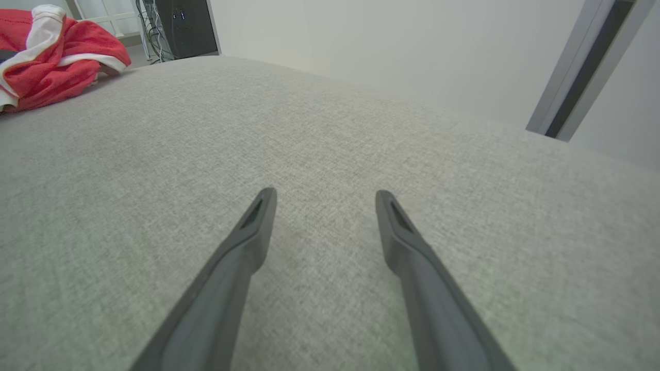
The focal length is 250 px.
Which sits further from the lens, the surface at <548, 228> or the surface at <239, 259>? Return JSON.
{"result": "surface at <548, 228>"}

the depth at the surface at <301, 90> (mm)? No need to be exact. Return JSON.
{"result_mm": 273}

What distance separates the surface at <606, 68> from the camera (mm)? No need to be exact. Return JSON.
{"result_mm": 351}

